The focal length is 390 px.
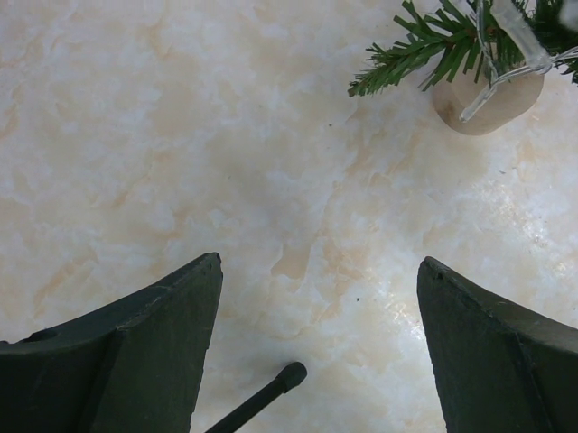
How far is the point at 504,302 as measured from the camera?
95mm

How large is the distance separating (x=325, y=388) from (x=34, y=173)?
0.334 meters

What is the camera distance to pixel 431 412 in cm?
33.3

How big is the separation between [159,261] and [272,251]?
104 mm

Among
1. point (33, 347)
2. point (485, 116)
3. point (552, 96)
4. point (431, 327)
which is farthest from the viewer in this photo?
point (552, 96)

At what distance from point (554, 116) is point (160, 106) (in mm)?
359

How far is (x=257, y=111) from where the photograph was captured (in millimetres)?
360

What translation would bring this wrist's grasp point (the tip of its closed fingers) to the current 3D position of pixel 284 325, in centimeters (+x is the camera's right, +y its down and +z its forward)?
(-1.4, 7.8, 20.1)

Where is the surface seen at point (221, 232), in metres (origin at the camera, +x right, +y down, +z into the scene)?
(-0.060, 0.014, 0.359)

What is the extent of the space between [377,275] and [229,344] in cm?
14.6

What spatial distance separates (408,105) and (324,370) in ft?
0.819

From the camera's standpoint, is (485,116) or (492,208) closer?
(485,116)

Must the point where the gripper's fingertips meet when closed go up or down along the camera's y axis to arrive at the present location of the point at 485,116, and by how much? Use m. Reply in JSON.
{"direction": "up", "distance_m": 0.099}

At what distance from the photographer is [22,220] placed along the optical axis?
0.379 meters

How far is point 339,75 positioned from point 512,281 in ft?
0.793

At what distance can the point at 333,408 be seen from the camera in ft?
1.123

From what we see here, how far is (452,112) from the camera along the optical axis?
12.58 inches

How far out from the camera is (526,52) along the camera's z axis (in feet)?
0.305

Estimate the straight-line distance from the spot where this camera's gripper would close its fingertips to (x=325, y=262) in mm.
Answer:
202

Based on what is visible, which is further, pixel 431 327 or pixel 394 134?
pixel 394 134

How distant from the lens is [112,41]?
0.377 meters

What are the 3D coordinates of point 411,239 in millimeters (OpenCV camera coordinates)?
(109, 21, 341)

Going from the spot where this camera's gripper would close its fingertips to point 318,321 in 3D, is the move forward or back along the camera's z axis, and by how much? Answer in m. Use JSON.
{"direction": "forward", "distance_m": 0.198}

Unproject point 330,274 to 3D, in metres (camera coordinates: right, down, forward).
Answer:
(0.037, 0.052, 0.348)

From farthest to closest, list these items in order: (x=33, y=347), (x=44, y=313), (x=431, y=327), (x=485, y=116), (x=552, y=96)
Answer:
(x=44, y=313), (x=552, y=96), (x=485, y=116), (x=431, y=327), (x=33, y=347)

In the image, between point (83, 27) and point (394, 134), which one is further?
point (83, 27)

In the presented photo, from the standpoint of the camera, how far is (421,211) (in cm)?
34.1
